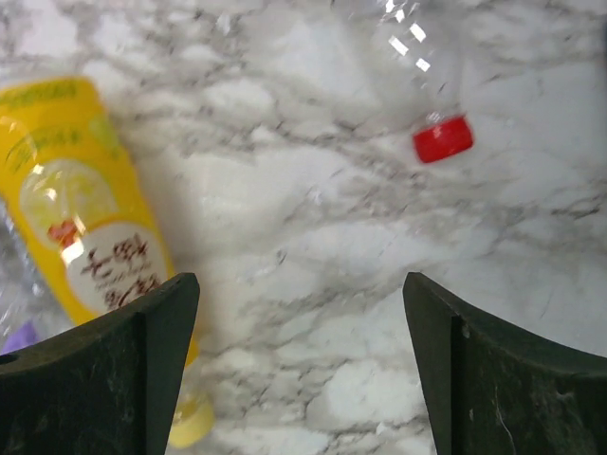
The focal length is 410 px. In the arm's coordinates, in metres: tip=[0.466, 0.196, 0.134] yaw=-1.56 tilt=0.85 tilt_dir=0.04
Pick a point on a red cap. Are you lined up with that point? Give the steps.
Red cap: pixel (443, 139)
Spot straight below the gripper: (309, 253)
Offset right in the picture ≈ 0.074 m
Offset up in the picture ≈ 0.064 m
Picture right, in the arm's axes = (cos(yaw), sin(yaw)) = (cos(-1.56), sin(-1.56)) = (0.011, -1.000)
Picture up, in the arm's axes = (-sin(yaw), cos(yaw)) = (1.000, 0.011)
Move = offset right × picture right + offset up × picture up = 0.074 × (0.011, -1.000) + 0.064 × (1.000, 0.011) = (0.065, -0.073) m
Goal = tip + move = (0.466, 0.196) + (0.065, -0.073) = (0.531, 0.123) m
Length of the move = √(0.065² + (-0.073)²) = 0.098 m
Lined up (within 0.02 m)? 0.098 ≥ 0.02, so no
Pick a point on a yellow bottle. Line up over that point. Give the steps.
Yellow bottle: pixel (33, 116)
Spot straight below the gripper: (309, 253)
Offset right in the picture ≈ -0.129 m
Offset up in the picture ≈ 0.071 m
Picture right, in the arm's axes = (cos(yaw), sin(yaw)) = (cos(-1.56), sin(-1.56)) = (0.011, -1.000)
Picture up, in the arm's axes = (-sin(yaw), cos(yaw)) = (1.000, 0.011)
Move = offset right × picture right + offset up × picture up = -0.129 × (0.011, -1.000) + 0.071 × (1.000, 0.011) = (0.070, 0.130) m
Goal = tip + move = (0.466, 0.196) + (0.070, 0.130) = (0.536, 0.326) m
Length of the move = √(0.070² + 0.130²) = 0.148 m
Lined up to begin with (within 0.02 m)? 0.148 ≥ 0.02, so no
